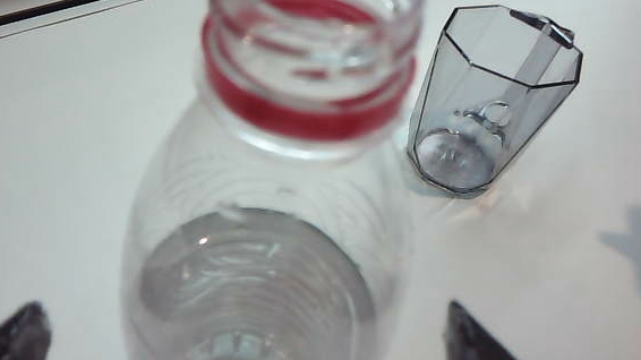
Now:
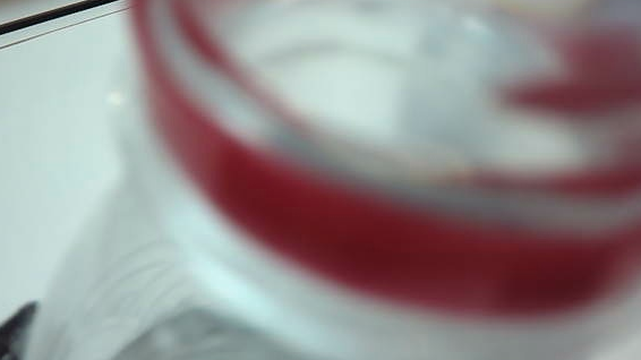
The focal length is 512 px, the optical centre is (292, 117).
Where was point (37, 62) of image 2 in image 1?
[120, 29]
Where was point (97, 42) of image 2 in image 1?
[170, 14]
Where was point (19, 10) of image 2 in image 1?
out of view
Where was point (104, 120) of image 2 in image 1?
[173, 82]
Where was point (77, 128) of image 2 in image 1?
[150, 87]
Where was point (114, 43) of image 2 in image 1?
[184, 16]
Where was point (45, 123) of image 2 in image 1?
[125, 81]
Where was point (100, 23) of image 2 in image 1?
out of view
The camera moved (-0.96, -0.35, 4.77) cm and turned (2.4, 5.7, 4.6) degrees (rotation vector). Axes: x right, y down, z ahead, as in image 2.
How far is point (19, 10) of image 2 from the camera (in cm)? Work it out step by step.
In image 1: out of view, so can't triangulate
Depth by eye ≈ 40.3 cm
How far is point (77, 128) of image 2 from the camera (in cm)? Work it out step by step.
In image 1: (150, 87)
Lens distortion: small
With the camera's turn undone = (150, 87) rotated by (-2.4, -5.7, -4.6) degrees = (92, 122)
Parallax in x = 92 − 77 = 15 px
Pixels from centre = 92 − 292 = -200 px
Depth = (focal length × move right − pixels from centre × move ahead) / parallax = (512 × (-0.96) − (-200) × 4.77) / 15 = (-491.52 − (-954)) / 15 = 462.48 / 15 = 30.8 cm
